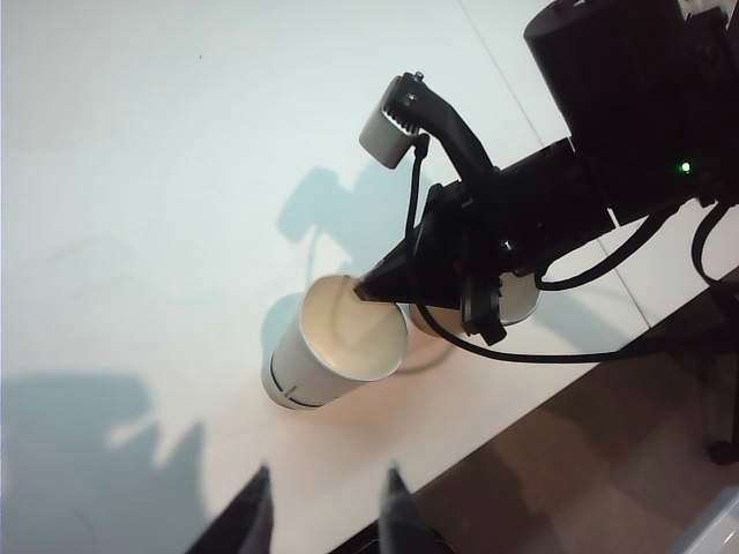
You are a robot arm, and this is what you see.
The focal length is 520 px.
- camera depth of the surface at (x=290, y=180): 44.5 cm.
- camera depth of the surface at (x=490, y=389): 45.3 cm.
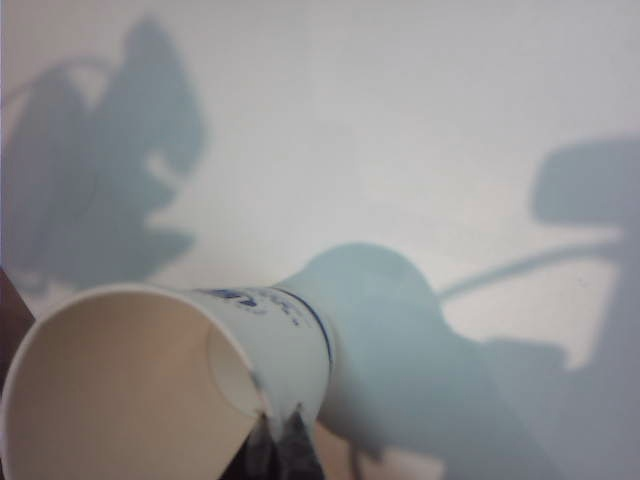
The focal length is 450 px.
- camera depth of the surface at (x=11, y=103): 31.3 cm.
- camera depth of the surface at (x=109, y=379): 13.3 cm.
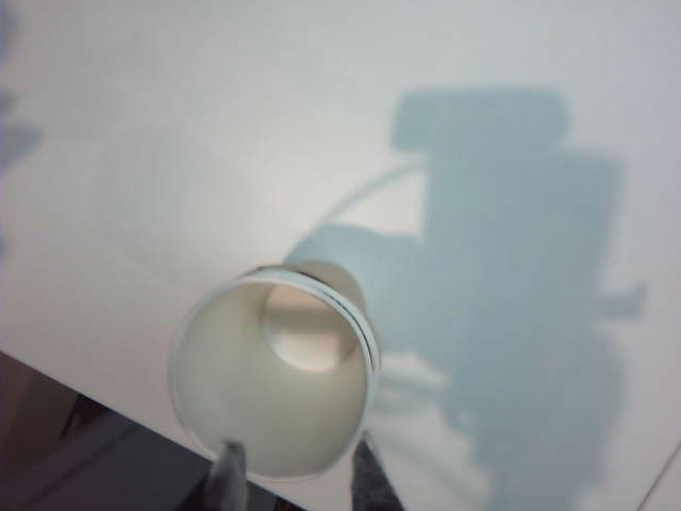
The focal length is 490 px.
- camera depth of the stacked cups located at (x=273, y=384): 24.8 cm.
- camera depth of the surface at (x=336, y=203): 28.0 cm.
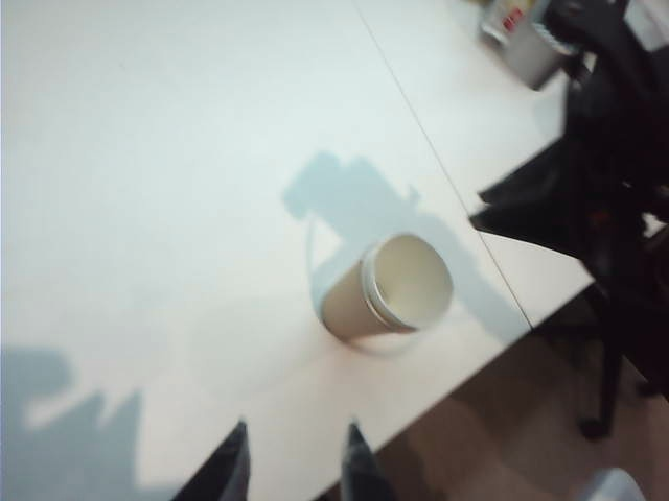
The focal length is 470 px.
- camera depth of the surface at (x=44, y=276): 34.7 cm.
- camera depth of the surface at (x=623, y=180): 22.9 cm.
